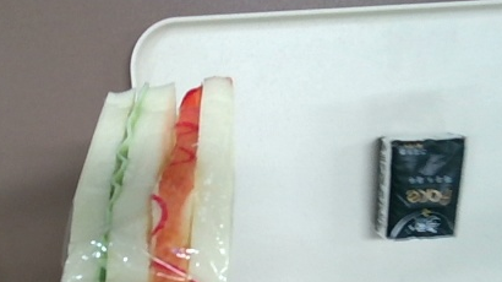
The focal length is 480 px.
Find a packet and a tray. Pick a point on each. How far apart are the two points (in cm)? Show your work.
Packet: pixel (420, 186), depth ≈ 34.9 cm
Tray: pixel (323, 256), depth ≈ 38.0 cm
Gap across the image ≈ 8.4 cm
Depth gap = 38.0 − 34.9 = 3.1 cm
Straight-line distance = √(gap across the image² + depth gap²) = √(8.4² + 3.1²) = 9.0 cm
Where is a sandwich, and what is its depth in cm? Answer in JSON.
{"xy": [154, 270], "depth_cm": 12.2}
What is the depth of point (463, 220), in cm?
37.5
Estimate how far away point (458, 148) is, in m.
0.34
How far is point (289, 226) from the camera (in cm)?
37.4
